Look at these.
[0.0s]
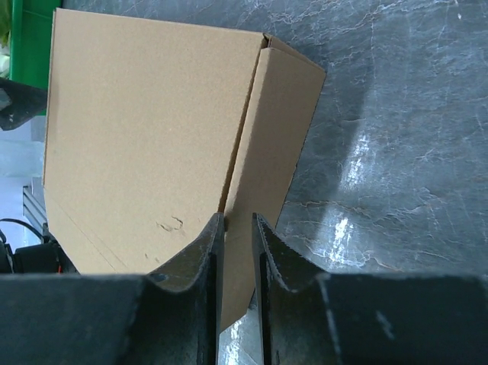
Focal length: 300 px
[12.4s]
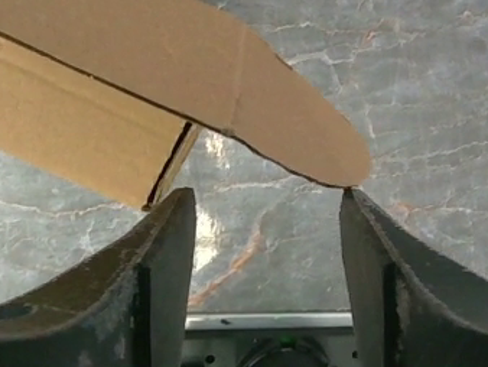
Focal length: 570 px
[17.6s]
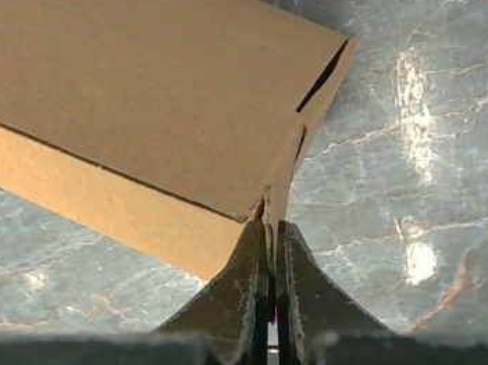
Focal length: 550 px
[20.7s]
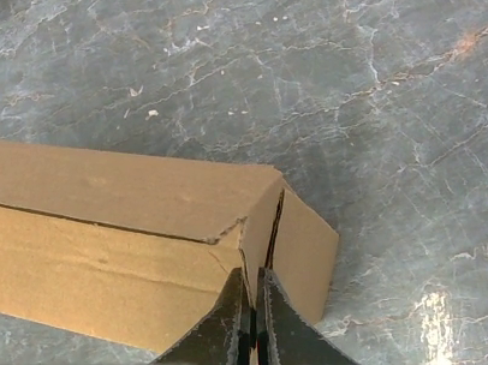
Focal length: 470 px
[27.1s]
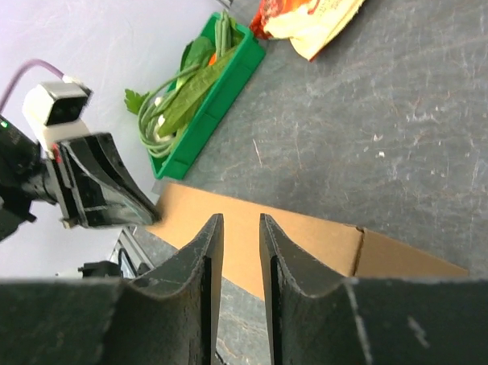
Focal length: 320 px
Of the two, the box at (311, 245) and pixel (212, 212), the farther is pixel (212, 212).
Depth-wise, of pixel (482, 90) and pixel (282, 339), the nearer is pixel (282, 339).
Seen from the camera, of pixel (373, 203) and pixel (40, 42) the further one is pixel (40, 42).
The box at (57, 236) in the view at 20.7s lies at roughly 17 centimeters from the camera.
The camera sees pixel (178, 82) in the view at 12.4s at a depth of 14 centimeters.
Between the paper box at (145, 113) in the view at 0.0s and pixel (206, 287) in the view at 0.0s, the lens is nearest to pixel (206, 287) in the view at 0.0s.
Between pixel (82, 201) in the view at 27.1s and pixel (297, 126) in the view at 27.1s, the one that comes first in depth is pixel (82, 201) in the view at 27.1s.
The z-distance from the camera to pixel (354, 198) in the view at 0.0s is 17 centimeters.
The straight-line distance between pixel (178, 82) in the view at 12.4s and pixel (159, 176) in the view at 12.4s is 4 centimeters.
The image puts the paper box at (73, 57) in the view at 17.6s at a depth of 18 centimeters.
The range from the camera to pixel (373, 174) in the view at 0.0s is 16 centimeters.
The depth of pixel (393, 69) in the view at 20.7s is 33 centimeters.
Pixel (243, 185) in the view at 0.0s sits 15 centimeters from the camera.
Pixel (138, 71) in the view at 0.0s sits 19 centimeters from the camera.
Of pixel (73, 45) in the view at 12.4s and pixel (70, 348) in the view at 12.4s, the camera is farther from pixel (73, 45) in the view at 12.4s.
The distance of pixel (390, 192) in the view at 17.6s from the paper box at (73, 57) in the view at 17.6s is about 23 centimeters.
